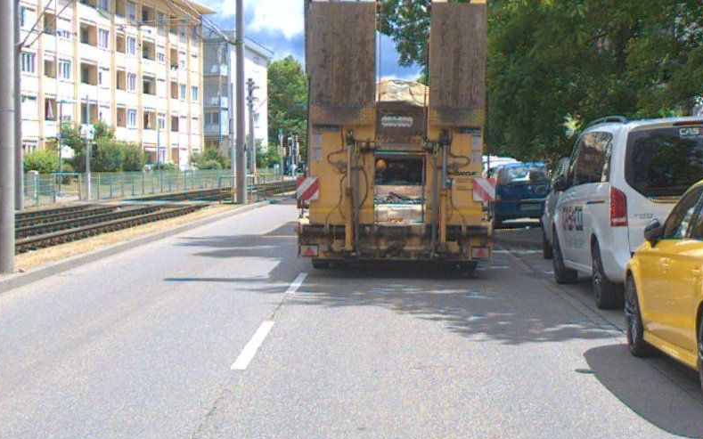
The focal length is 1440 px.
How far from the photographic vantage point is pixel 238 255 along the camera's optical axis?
22915mm

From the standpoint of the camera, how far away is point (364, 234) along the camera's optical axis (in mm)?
18387

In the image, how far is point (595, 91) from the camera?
2814 centimetres

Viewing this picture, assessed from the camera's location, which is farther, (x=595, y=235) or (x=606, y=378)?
(x=595, y=235)

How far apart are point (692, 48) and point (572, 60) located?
327cm

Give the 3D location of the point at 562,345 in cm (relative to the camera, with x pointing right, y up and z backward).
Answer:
(174, -100, -1188)

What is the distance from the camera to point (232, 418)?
8.58 m

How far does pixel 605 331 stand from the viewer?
42.4 ft

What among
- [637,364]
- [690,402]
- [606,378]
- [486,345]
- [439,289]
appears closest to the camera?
[690,402]

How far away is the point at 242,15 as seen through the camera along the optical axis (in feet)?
159

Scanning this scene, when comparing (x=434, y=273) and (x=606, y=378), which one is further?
(x=434, y=273)

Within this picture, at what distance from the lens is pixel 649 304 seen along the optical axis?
1099 centimetres

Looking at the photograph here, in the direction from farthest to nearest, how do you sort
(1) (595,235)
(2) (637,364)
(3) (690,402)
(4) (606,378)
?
(1) (595,235)
(2) (637,364)
(4) (606,378)
(3) (690,402)

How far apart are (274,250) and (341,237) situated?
5.98m

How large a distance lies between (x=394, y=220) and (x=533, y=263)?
3546mm

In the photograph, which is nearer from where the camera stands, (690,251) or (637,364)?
(690,251)

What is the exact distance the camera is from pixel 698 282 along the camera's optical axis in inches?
367

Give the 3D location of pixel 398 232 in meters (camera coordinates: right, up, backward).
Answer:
(0.61, -0.16, -18.43)

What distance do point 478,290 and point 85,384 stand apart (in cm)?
816

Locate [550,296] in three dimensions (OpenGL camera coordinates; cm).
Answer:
(223, -83, -1613)

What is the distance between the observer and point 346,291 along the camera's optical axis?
16691mm

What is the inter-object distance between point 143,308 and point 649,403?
6.84 m

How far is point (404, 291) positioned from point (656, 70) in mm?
11029
